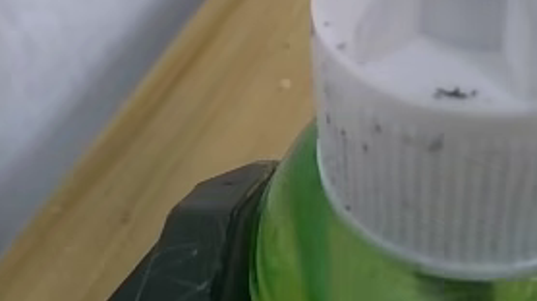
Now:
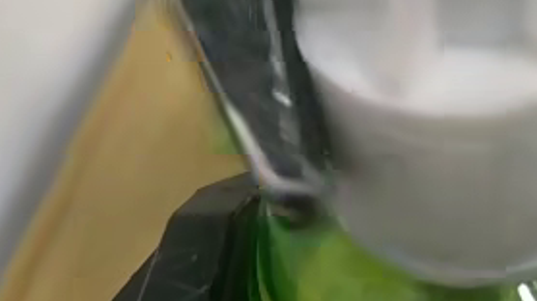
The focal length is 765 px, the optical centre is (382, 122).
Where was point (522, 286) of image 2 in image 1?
moved
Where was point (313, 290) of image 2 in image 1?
moved
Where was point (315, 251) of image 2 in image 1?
moved
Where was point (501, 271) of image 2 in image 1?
moved
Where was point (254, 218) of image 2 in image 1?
on the gripper
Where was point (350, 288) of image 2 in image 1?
moved
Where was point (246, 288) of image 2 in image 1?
on the gripper
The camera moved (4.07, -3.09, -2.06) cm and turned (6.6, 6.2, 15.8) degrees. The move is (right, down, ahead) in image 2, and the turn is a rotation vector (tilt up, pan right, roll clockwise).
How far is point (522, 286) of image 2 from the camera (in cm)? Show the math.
Match in image 1: it moved, so can't triangulate
Depth by eye: about 6.2 cm
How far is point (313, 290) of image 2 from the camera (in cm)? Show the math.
Match in image 1: it moved, so can't triangulate
Depth by eye: about 6.6 cm
